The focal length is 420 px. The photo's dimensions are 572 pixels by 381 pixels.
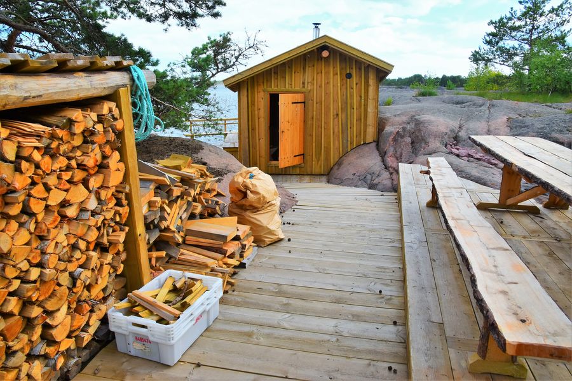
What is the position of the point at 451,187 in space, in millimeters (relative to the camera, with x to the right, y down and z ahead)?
(1865, -32, 4703)

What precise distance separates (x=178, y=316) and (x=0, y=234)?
128cm

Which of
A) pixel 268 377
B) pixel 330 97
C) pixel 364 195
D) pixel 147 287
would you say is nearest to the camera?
pixel 268 377

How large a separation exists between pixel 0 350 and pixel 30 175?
3.25 ft

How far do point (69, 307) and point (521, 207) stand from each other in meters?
5.24

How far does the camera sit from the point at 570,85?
1399 cm

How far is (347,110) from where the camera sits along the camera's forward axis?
1009cm

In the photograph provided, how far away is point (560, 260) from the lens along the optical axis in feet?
12.8

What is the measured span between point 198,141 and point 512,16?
77.4 feet

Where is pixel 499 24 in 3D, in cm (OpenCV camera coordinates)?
(1238, -965, 2425)

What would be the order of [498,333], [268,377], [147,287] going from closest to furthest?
[498,333], [268,377], [147,287]

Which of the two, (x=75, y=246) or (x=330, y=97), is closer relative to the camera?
(x=75, y=246)

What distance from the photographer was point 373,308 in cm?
377

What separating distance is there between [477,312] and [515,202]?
2.57m

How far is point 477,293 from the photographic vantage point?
2281mm

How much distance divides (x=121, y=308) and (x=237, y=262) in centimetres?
153

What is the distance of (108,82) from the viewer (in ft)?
10.4

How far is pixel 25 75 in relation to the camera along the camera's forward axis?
243cm

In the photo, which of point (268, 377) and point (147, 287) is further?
point (147, 287)

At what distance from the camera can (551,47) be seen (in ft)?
56.5

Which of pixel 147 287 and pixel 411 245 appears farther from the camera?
pixel 411 245

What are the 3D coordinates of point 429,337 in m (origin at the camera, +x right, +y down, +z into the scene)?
(0.97, 1.00, 2.83)

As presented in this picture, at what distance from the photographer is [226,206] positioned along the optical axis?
5.80 meters
